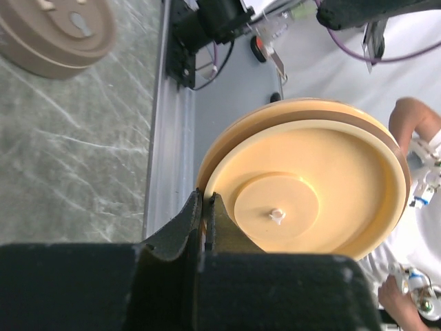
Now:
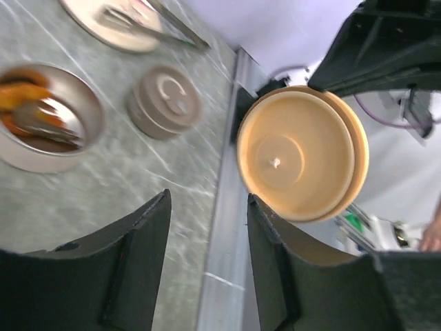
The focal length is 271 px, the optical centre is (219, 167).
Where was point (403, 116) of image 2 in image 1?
[364, 41]
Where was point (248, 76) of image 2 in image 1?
out of view
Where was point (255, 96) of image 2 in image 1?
[196, 7]
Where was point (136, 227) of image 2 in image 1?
on the gripper
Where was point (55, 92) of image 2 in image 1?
out of view
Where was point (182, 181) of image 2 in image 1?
[100, 138]
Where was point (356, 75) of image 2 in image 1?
out of view
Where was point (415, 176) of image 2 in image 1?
[355, 102]
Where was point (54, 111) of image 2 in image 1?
out of view
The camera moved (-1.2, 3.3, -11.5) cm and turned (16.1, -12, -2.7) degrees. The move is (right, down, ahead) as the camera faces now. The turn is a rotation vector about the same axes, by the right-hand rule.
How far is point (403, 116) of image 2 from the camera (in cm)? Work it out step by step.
Same point in image 1: (364, 41)
Lens distortion: small
Without the rotation = (364, 41) rotated by (-16.1, 12, 2.7) degrees = (434, 122)
Shift in x = 434 − 403 = 31 px
Pixels from centre = 434 − 219 = 215 px
Depth = (focal length × move right − pixels from centre × move ahead) / shift = (271 × (-1.2) − 215 × (-11.5)) / 31 = (-325.2 − (-2472.5)) / 31 = 2147.3 / 31 = 69.3 cm
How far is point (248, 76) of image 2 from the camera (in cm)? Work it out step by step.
Same point in image 1: out of view, so can't triangulate
Depth by eye ≈ 80.7 cm
